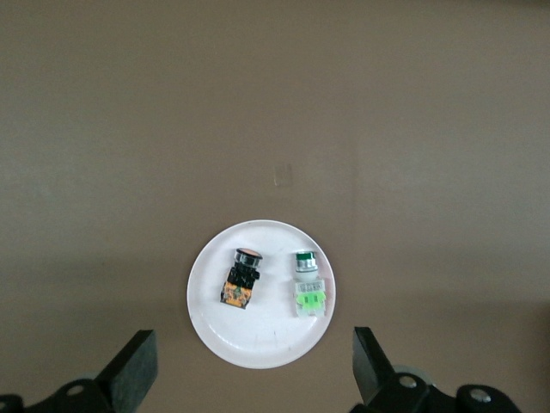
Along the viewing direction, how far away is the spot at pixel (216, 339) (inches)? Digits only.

16.6

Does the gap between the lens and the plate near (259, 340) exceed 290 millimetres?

yep

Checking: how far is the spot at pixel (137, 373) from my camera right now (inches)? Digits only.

5.1

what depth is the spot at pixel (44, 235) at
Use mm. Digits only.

410

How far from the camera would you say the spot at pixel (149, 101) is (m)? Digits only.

0.425

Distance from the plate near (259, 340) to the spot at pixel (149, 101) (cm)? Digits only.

33.7

